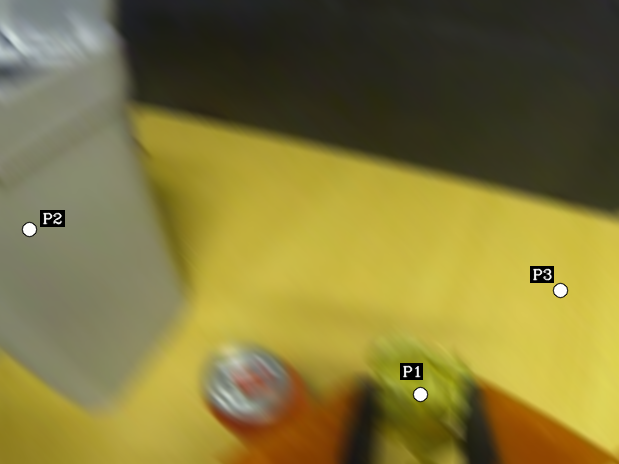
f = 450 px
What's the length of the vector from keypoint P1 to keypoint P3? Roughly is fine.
34 cm
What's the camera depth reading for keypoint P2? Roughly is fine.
22 cm
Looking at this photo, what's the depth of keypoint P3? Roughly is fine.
40 cm
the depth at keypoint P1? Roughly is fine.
14 cm
